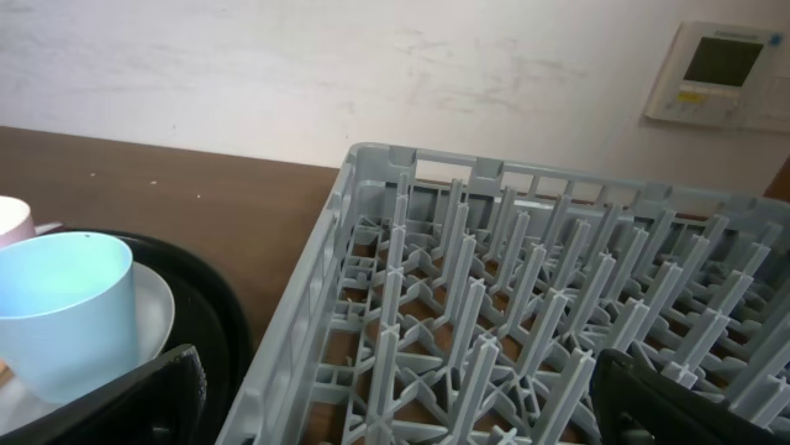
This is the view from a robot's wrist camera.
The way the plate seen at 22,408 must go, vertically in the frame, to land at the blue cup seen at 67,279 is up.
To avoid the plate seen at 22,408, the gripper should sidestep right.
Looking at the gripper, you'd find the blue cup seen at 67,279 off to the left in this shot.
